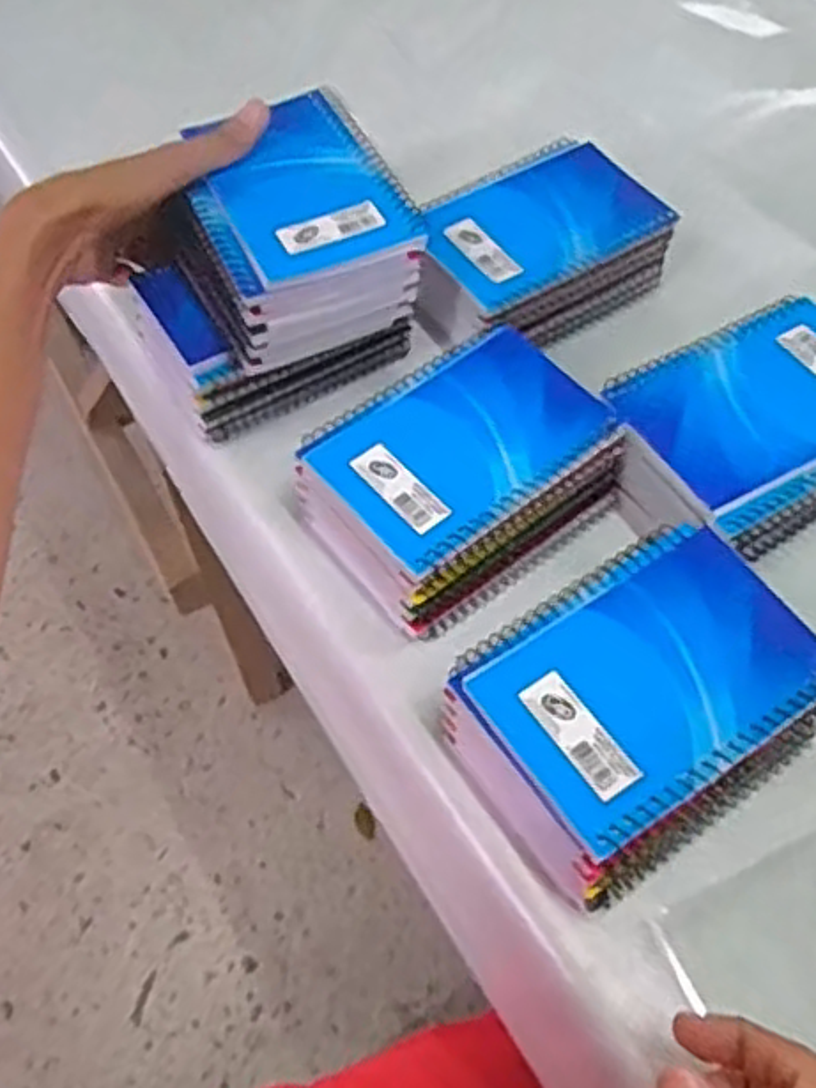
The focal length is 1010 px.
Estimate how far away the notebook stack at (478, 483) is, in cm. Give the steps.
Edge pixels: (342, 567), (571, 377)
Real size ≈ 14.7 cm
Size in the image = sqrt((571 - 342)^2 + (567 - 377)^2) = 298 px
Depth = focal length * real size / size in the image = 1010 * 14.7 / 298 = 49.8 cm
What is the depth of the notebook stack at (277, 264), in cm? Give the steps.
Edge pixels: (151, 354), (405, 190)
Real size ≈ 15.8 cm
Size in the image = sqrt((405 - 151)^2 + (354 - 190)^2) = 302 px
Depth = focal length * real size / size in the image = 1010 * 15.8 / 302 = 52.8 cm
